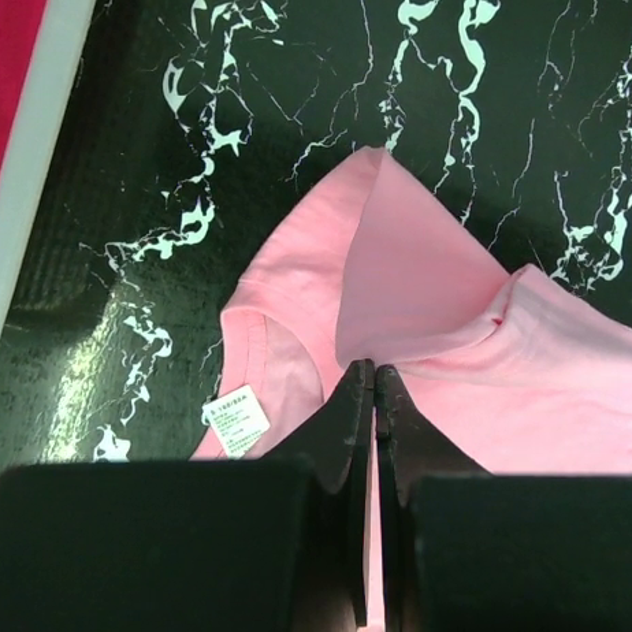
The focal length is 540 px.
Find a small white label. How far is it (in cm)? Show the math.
Location: (235, 420)
Edges: (223, 397), (252, 446)
Size in pixels = √((252 − 223)² + (446 − 397)²) = 57 px
Real size ≈ 3.6 cm
Distance from the camera = focal length × real size ÷ size in pixels = 540 × 3.6 ÷ 57 = 34.1 cm
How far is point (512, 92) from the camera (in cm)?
35.1
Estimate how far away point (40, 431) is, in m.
0.296
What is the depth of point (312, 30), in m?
0.310
